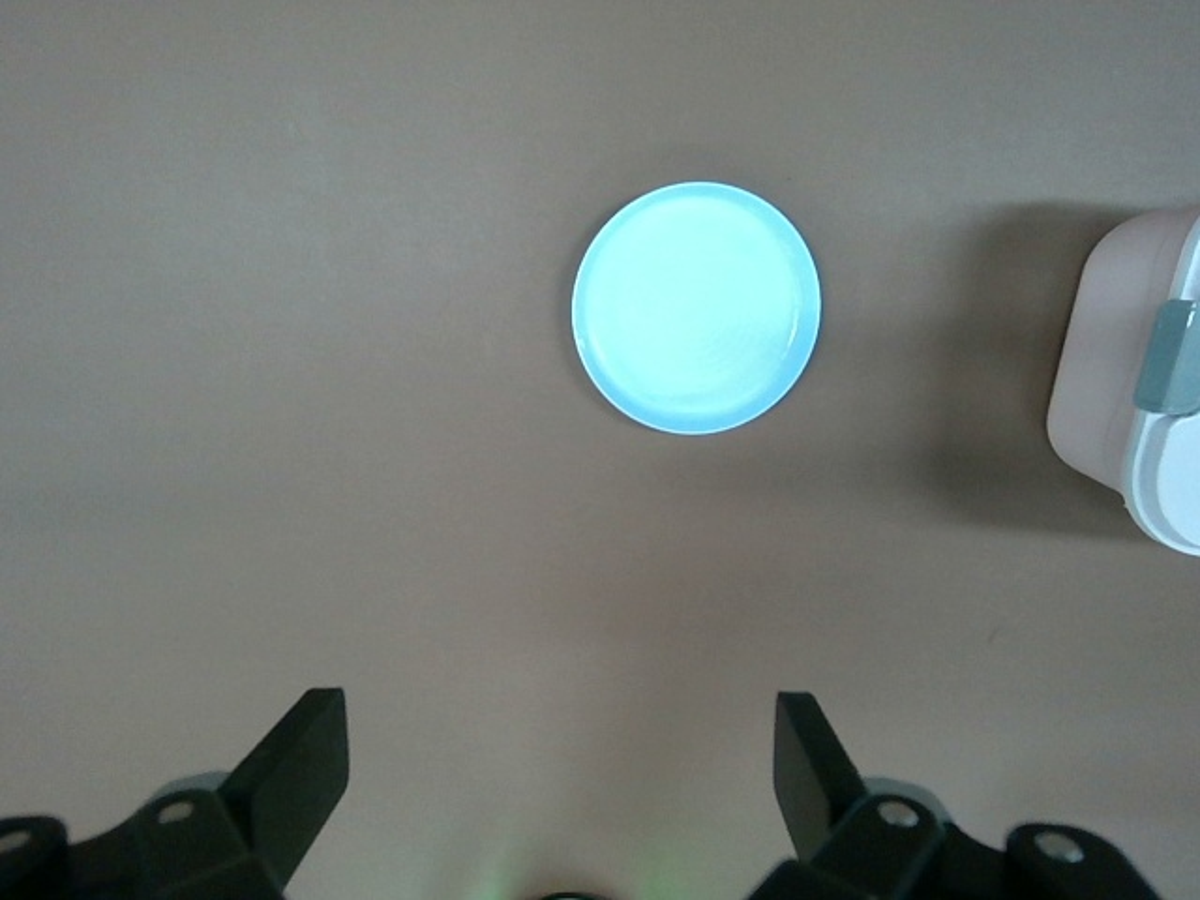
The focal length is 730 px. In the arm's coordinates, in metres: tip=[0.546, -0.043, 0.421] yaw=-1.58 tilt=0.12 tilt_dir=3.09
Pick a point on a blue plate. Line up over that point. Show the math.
Blue plate: at (698, 289)
Going straight down, the gripper lands at: (595, 424)
Offset right in the picture ≈ 0.081 m
Offset up in the picture ≈ 0.104 m
Picture right, in the arm's axes = (cos(yaw), sin(yaw)) = (cos(-1.58), sin(-1.58)) = (-0.009, -1.000)
Picture up, in the arm's axes = (-sin(yaw), cos(yaw)) = (1.000, -0.009)
Move = offset right * picture right + offset up * picture up = 0.081 * (-0.009, -1.000) + 0.104 * (1.000, -0.009) = (0.103, -0.082) m
Target = tip + move = (0.546, -0.043) + (0.103, -0.082) = (0.649, -0.125) m
Length of the move = sqrt(0.103^2 + (-0.082)^2) = 0.132 m
Already lined up (within 0.02 m)? 0.132 >= 0.02, so no
